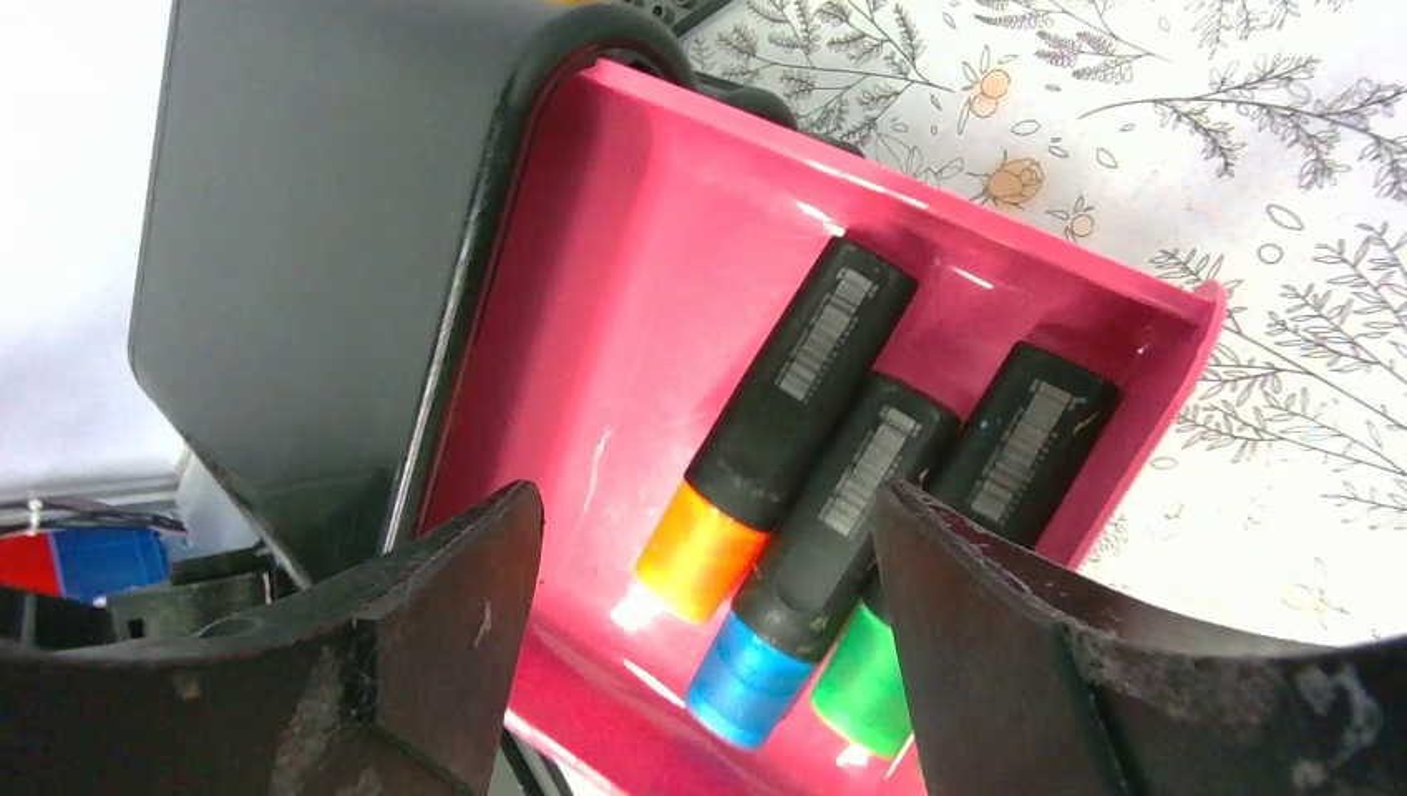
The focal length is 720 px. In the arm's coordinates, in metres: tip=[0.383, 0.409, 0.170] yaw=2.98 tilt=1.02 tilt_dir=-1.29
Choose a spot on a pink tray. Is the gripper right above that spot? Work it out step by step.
Pink tray: at (662, 282)
Going straight down, the gripper lands at: (786, 480)
Error right in the image ≈ -0.037 m
Error up in the image ≈ 0.052 m
Image right, in the arm's axes = (cos(yaw), sin(yaw)) = (cos(2.98), sin(2.98)) = (-0.987, 0.161)
Image up, in the arm's axes = (-sin(yaw), cos(yaw)) = (-0.161, -0.987)
Move = error right × image right + error up × image up = -0.037 × (-0.987, 0.161) + 0.052 × (-0.161, -0.987) = (0.028, -0.057) m
Goal = tip + move = (0.383, 0.409) + (0.028, -0.057) = (0.411, 0.352) m
Length of the move = √(0.028² + (-0.057)²) = 0.064 m
Lined up (within 0.02 m)? 0.064 ≥ 0.02, so no
